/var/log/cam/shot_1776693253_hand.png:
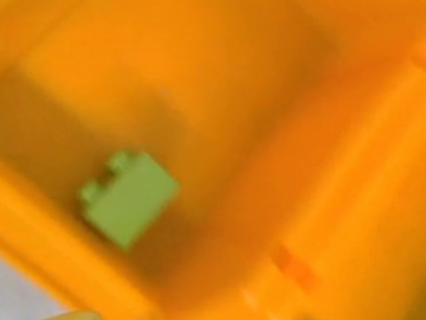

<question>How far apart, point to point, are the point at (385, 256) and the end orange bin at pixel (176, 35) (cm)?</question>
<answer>15.0</answer>
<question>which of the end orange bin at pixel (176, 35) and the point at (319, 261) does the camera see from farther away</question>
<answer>end orange bin at pixel (176, 35)</answer>
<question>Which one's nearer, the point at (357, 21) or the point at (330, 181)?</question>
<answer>point at (330, 181)</answer>
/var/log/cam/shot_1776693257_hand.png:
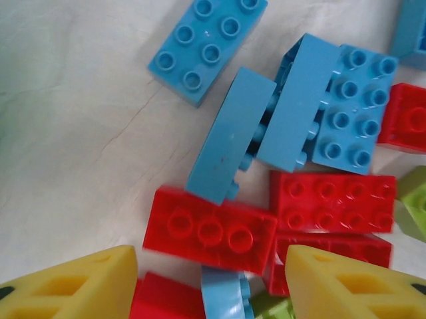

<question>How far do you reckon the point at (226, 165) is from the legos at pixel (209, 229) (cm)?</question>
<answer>3.6</answer>
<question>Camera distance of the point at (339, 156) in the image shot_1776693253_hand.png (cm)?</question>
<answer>17.9</answer>
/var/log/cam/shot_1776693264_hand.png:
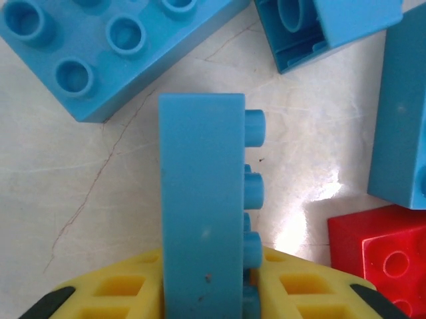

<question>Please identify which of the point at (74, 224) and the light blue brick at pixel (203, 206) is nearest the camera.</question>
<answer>light blue brick at pixel (203, 206)</answer>
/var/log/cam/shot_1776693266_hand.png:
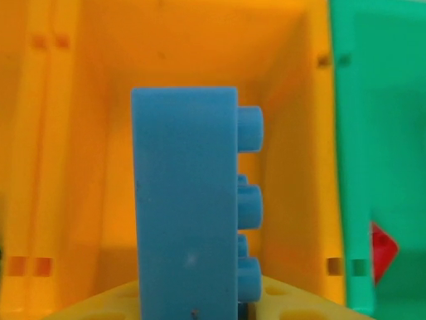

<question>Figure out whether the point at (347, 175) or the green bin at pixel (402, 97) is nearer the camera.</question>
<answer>point at (347, 175)</answer>
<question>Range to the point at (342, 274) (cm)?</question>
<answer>13.1</answer>
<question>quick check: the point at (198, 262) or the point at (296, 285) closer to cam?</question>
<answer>point at (198, 262)</answer>
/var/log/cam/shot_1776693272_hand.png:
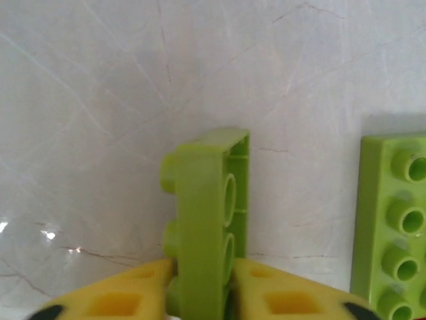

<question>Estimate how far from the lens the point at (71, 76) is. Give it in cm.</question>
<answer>7.5</answer>
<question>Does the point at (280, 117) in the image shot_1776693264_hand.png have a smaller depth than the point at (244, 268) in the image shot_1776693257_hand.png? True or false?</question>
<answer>true</answer>
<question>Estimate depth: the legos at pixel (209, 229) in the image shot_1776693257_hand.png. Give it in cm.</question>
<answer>13.4</answer>
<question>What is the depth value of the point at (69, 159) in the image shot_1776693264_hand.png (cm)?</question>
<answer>8.6</answer>
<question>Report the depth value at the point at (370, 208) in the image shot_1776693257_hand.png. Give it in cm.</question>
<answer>13.9</answer>
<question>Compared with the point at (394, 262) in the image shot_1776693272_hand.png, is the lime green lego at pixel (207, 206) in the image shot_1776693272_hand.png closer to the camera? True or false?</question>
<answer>true</answer>
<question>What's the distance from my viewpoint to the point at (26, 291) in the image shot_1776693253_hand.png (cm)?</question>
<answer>22.3</answer>
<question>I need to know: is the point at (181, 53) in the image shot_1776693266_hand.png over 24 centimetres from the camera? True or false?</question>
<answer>false</answer>
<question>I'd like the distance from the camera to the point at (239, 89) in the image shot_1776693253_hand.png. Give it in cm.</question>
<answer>24.8</answer>
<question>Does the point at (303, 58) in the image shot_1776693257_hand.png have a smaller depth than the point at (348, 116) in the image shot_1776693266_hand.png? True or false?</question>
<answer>true</answer>
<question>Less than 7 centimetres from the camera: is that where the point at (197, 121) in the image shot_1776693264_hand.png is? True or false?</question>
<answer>true</answer>
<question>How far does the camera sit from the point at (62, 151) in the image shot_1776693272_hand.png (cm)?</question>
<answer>7.9</answer>
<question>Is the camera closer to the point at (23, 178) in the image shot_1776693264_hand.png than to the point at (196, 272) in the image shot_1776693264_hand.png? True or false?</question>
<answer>false</answer>
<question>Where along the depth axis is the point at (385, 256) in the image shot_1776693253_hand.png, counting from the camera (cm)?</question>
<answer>27.3</answer>
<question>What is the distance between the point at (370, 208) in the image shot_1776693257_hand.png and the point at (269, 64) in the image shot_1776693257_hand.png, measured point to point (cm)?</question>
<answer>9.8</answer>
